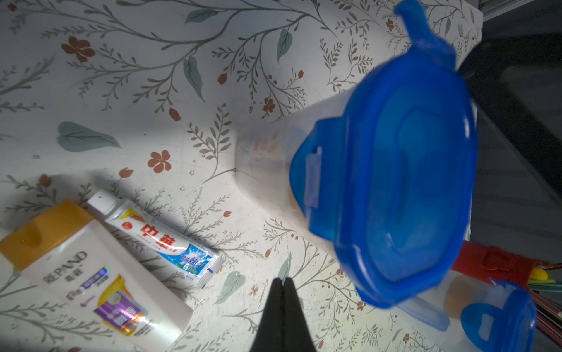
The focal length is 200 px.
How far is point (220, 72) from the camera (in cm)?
17.1
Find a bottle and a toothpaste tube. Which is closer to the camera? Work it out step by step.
Bottle: at (63, 251), depth ≈ 11.6 cm
Toothpaste tube: at (192, 258), depth ≈ 16.5 cm
Depths: 11.6 < 16.5
Answer: bottle
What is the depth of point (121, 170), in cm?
14.5
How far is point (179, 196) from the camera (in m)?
0.164
